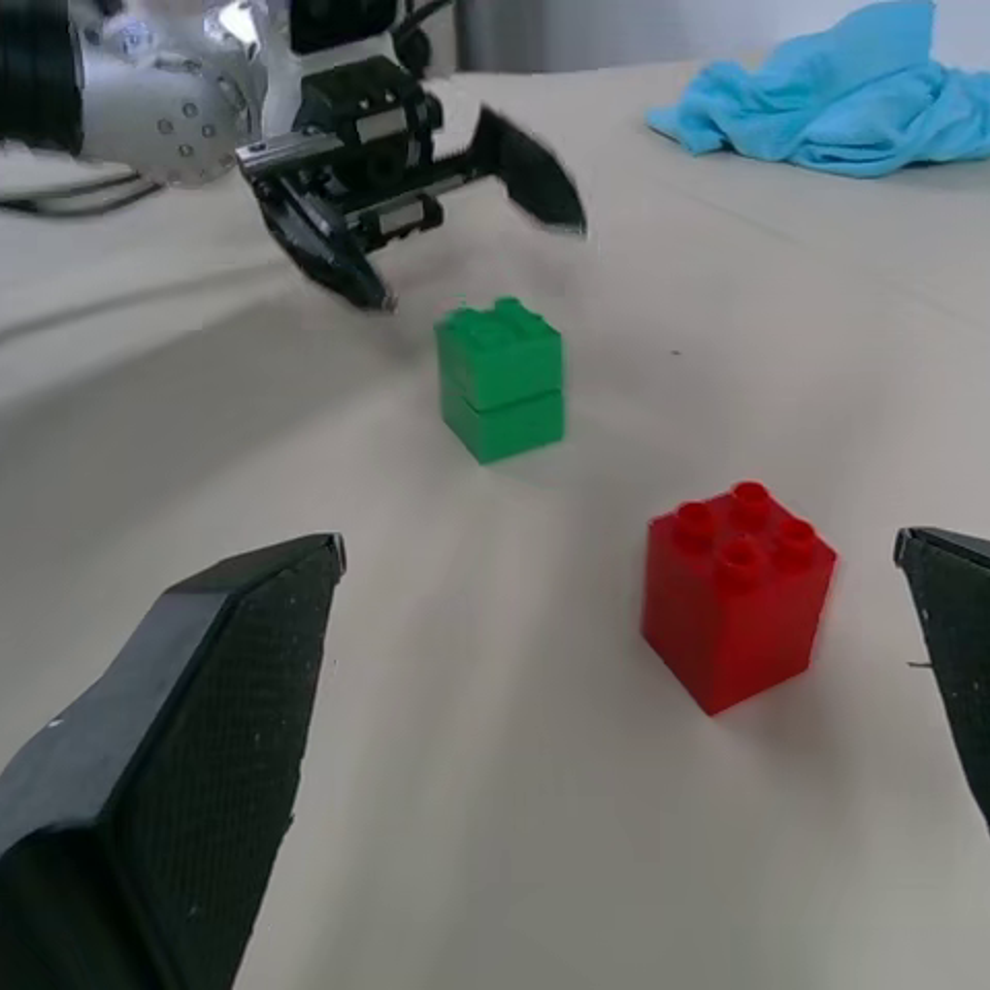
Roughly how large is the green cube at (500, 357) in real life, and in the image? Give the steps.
Physical size ~ 5.1 cm
Edge pixels: (497, 300), (507, 456)
Size in pixels = sqrt((507 - 497)**2 + (456 - 300)**2) = 156 px
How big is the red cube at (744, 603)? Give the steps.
Physical size ~ 4.8 cm
Edge pixels: (694, 502), (783, 681)
Size in pixels = sqrt((783 - 694)**2 + (681 - 502)**2) = 200 px
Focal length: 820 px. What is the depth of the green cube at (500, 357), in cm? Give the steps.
Depth = focal length * physical size / size in pixels = 820 * 5.1 / 156 = 26.8 cm
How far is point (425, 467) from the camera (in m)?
0.266
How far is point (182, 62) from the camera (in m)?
0.304
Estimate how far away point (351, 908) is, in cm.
15.0
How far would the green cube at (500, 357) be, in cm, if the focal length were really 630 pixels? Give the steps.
Depth = focal length * physical size / size in pixels = 630 * 5.1 / 156 = 20.6 cm
